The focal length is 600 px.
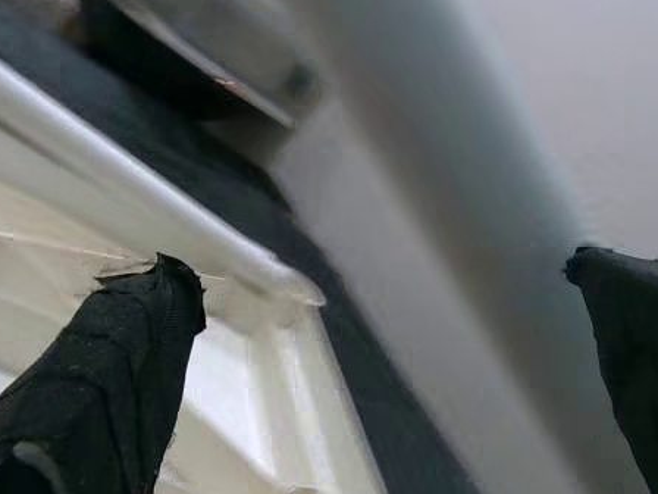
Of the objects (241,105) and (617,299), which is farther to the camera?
(241,105)

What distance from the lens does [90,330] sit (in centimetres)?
7.7

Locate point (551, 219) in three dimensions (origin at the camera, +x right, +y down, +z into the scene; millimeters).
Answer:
(37, -4, 99)

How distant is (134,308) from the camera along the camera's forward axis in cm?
8.1

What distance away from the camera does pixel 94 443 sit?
66 millimetres

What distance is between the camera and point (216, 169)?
0.755m

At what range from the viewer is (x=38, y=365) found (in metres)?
0.072

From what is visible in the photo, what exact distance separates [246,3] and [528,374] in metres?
0.804

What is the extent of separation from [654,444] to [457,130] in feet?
0.169

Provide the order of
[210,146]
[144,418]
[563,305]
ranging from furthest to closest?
1. [210,146]
2. [563,305]
3. [144,418]

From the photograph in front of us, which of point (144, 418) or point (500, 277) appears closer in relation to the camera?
point (144, 418)

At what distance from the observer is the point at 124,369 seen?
72 mm

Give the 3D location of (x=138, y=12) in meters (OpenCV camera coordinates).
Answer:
(-0.271, -0.332, 0.843)

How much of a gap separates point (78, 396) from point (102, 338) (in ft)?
0.033

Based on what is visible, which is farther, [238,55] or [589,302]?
[238,55]

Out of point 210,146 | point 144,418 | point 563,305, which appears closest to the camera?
point 144,418

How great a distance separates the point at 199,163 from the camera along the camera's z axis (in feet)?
2.368

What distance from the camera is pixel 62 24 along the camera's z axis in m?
0.778

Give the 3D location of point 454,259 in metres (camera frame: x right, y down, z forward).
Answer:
(0.022, 0.002, 0.106)

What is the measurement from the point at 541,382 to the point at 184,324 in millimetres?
63

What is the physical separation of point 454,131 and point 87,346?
6.1 cm

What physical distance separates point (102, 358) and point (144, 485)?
0.020 metres

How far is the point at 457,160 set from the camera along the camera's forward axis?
0.313ft
